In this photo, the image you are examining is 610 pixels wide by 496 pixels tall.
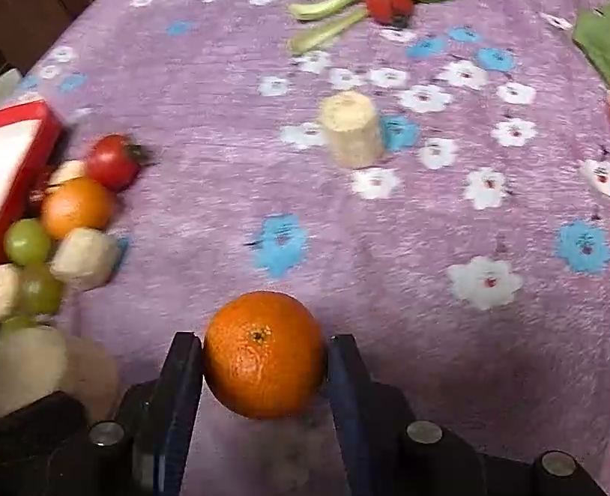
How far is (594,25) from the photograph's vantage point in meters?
0.21

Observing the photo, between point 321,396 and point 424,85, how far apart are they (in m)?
0.16

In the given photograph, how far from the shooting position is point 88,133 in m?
0.28

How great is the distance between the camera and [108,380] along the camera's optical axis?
132 mm

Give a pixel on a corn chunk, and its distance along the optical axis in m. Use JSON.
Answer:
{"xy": [352, 129], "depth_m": 0.185}

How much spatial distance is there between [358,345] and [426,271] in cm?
3.7

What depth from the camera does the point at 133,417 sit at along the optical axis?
0.08m

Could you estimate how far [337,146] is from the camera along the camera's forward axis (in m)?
0.19

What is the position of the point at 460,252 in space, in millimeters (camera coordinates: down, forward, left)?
(2, 167, -58)

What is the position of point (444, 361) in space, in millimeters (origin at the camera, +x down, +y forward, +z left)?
(38, 147, -47)

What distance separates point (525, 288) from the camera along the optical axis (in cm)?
15.2

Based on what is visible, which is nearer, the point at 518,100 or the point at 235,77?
the point at 518,100

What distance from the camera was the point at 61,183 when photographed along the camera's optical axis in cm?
21.3

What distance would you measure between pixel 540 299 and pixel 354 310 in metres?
0.07

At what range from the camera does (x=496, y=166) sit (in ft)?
0.60

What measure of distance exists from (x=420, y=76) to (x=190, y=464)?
0.684 feet

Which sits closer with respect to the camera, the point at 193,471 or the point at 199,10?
the point at 193,471

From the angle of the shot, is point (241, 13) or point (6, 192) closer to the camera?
point (6, 192)
